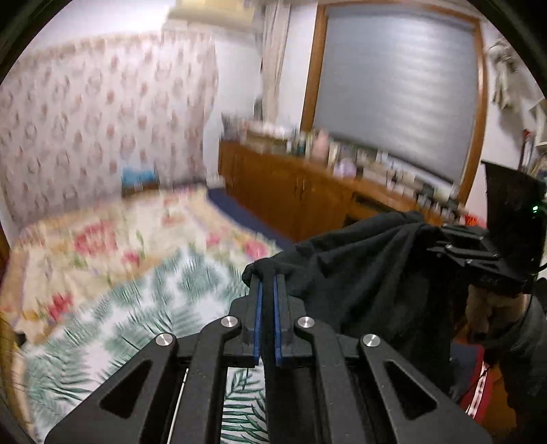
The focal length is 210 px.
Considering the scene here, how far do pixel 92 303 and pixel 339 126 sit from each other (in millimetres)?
1898

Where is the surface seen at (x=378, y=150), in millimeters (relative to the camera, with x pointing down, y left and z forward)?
(-612, -844, 1375)

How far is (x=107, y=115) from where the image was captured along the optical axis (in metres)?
1.143

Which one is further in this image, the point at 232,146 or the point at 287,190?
the point at 232,146

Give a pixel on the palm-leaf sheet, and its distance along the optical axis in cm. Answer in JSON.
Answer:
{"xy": [164, 301], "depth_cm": 54.7}

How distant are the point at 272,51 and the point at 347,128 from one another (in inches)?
41.84

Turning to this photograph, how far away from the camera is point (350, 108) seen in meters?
1.411

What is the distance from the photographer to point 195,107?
161.4 cm

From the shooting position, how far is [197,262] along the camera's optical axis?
0.740 meters

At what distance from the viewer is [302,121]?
5.519 ft

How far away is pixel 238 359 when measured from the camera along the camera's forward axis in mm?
56

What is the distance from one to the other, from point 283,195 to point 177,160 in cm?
104.8

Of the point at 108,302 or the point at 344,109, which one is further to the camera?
the point at 344,109

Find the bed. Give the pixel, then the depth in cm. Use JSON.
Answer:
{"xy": [113, 236], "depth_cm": 78.4}

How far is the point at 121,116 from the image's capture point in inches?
48.47

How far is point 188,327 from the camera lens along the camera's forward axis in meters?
0.496

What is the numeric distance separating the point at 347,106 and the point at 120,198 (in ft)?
6.868

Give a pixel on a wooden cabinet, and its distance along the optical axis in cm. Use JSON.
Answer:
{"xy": [291, 191], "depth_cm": 151.6}

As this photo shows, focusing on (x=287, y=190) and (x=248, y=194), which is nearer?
(x=287, y=190)

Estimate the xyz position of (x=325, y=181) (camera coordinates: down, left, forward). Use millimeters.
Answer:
(-311, -367, 1292)
